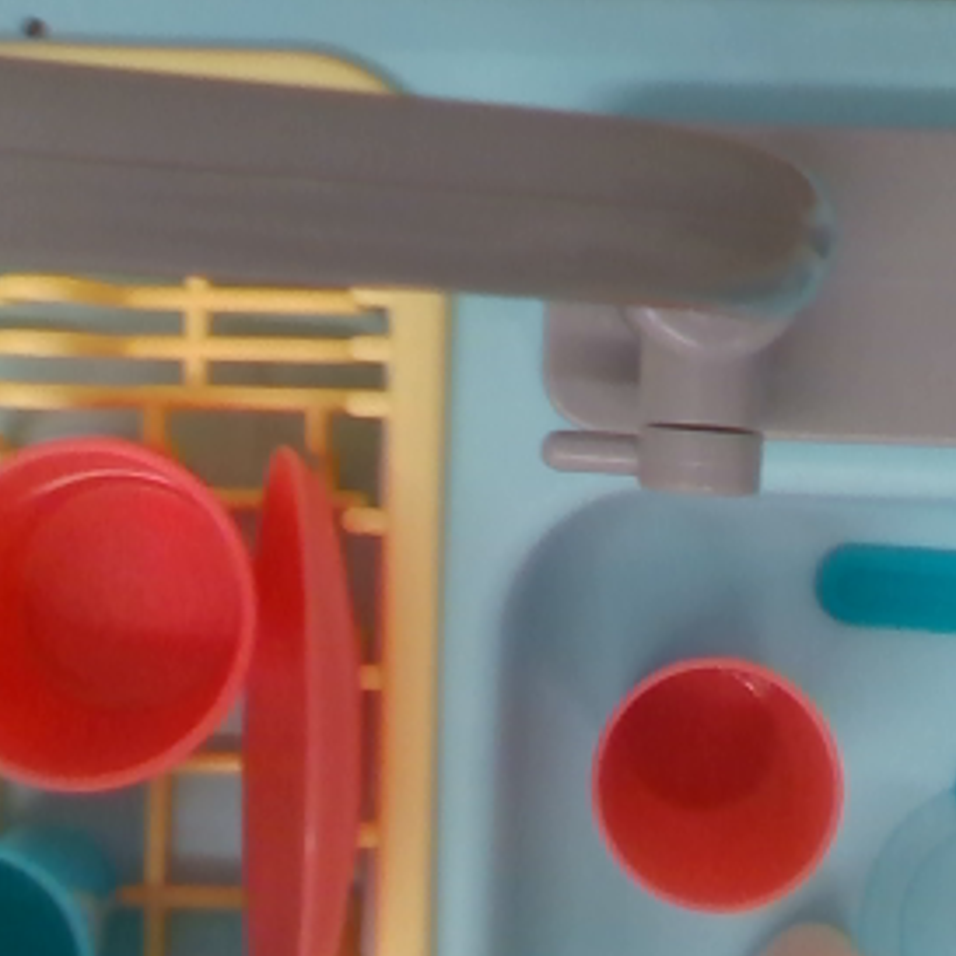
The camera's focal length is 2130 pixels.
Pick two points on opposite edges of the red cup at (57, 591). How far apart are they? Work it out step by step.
Actual span ≈ 5.7 cm
Edges: (57, 442), (57, 789)
Span in pixels = 789 - 442 = 347 px
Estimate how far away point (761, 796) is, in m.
0.39
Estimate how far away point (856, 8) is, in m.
0.35
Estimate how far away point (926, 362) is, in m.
0.33
